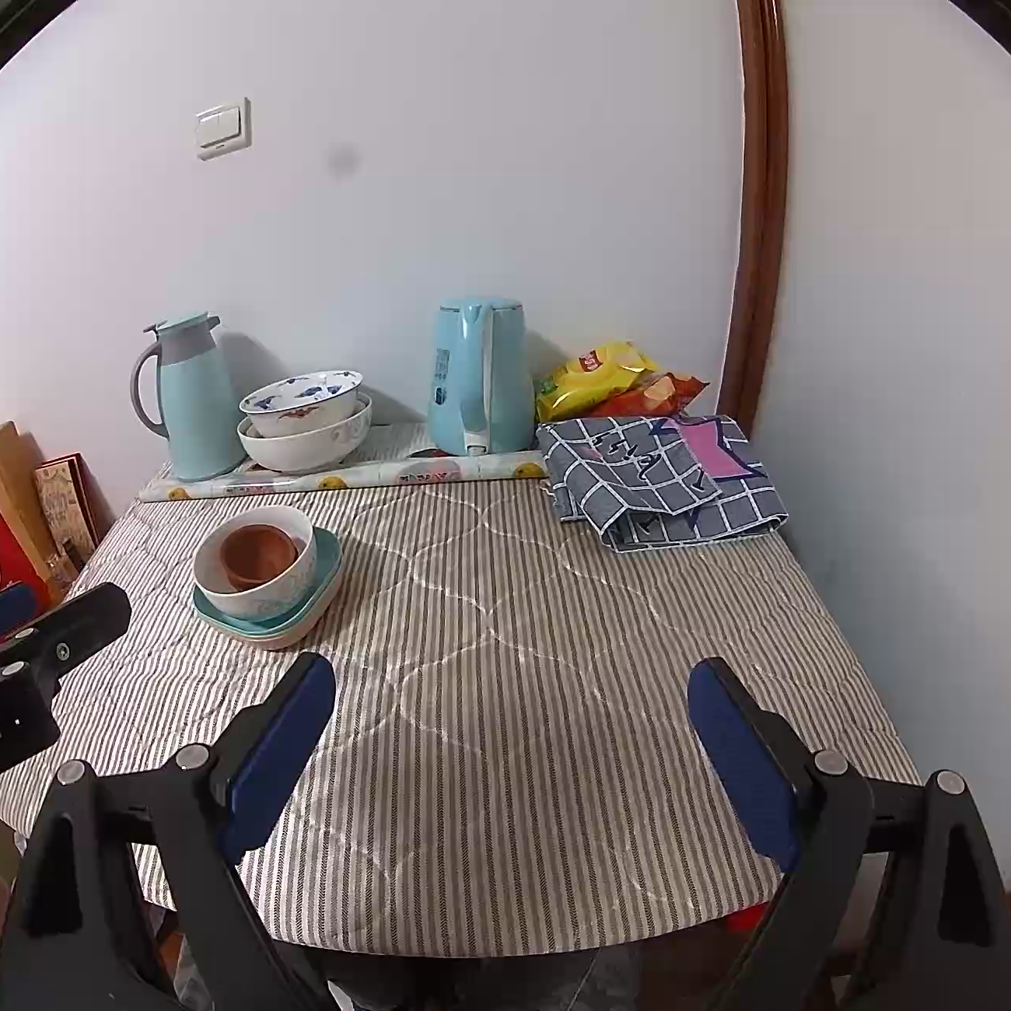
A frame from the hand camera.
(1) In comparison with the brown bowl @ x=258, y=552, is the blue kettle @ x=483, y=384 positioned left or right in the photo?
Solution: Right
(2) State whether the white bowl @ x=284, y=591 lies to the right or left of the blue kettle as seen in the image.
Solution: Left
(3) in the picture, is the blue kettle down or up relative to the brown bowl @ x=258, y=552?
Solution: Up
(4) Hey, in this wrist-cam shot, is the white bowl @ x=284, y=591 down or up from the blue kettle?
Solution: Down
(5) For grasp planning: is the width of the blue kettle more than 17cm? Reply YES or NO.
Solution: NO
